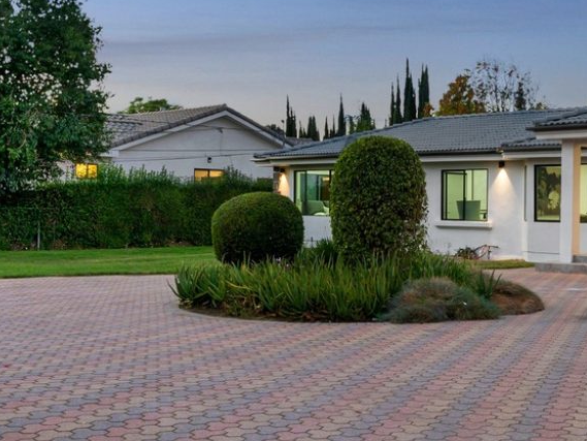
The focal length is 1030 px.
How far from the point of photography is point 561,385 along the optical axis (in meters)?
7.18

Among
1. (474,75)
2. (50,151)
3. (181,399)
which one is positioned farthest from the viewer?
(474,75)

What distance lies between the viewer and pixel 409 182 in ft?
42.8

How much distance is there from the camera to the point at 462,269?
12.9m

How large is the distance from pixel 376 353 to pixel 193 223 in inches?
837

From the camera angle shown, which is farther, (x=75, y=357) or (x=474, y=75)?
(x=474, y=75)

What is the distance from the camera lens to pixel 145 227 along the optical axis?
1139 inches

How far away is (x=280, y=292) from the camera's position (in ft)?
38.2

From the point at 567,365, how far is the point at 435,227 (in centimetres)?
1517

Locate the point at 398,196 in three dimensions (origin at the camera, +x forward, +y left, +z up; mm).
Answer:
(12988, -1350, 299)

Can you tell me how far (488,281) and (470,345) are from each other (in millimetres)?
3386

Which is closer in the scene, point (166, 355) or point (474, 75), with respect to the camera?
point (166, 355)

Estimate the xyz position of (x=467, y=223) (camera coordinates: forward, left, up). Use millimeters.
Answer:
(22579, -3884, -71)

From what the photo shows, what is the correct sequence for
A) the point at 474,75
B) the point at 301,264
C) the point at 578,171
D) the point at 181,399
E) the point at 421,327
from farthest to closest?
the point at 474,75 > the point at 578,171 > the point at 301,264 > the point at 421,327 > the point at 181,399

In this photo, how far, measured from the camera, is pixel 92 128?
88.5 ft

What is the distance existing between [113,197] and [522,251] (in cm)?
1205

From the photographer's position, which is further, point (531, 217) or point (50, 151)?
point (50, 151)

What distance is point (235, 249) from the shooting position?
600 inches

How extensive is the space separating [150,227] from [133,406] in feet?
73.5

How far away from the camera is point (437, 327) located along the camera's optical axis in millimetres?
10561

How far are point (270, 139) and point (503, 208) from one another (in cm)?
1720

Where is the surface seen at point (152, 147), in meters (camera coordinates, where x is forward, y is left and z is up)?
(34.92, 4.45, 2.40)

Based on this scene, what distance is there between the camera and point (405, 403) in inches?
263
